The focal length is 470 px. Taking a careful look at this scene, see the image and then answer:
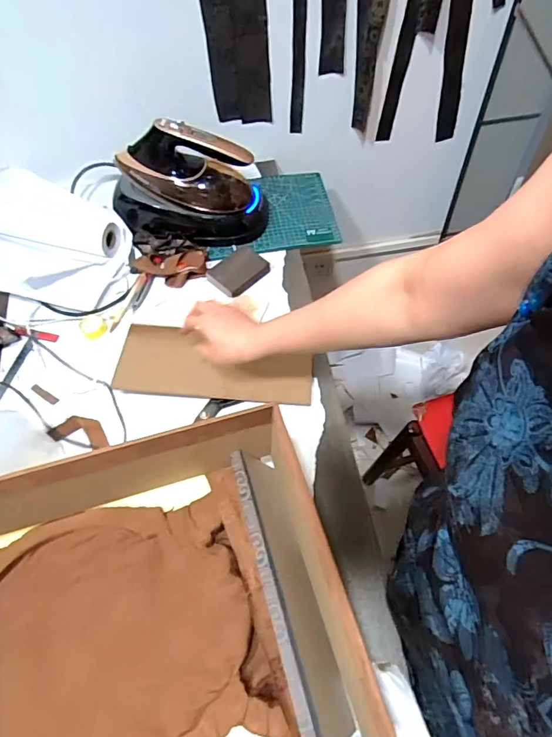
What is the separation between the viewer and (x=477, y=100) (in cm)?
106.0

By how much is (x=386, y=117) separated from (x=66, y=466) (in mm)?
980

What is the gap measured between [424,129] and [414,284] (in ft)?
2.783

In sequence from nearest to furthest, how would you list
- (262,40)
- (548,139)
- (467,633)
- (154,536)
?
(467,633)
(154,536)
(262,40)
(548,139)

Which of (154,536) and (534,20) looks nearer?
(154,536)

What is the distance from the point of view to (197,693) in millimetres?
511

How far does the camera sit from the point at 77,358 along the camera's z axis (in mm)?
806

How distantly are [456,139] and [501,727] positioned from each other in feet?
3.915

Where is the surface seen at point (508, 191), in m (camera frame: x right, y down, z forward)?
(0.583, -0.443, 1.181)

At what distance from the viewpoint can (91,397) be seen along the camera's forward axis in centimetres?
75.4

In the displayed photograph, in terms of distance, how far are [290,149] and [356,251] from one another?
1.280ft

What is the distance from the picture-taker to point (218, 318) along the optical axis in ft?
2.093

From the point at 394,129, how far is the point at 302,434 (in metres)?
0.775

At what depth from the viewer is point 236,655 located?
20.98 inches

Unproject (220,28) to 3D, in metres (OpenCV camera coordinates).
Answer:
(-0.096, -0.585, 0.810)

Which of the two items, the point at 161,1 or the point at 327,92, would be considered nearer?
the point at 161,1

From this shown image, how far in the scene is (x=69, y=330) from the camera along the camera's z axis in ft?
2.742

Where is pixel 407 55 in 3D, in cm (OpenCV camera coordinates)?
(26.2, -62.2, 93.5)

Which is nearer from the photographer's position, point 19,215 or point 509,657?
point 509,657

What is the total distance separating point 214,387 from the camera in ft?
2.465

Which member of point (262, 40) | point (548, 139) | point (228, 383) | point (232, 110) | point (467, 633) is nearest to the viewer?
point (467, 633)

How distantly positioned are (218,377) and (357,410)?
0.856 metres

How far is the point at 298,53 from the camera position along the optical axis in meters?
0.903
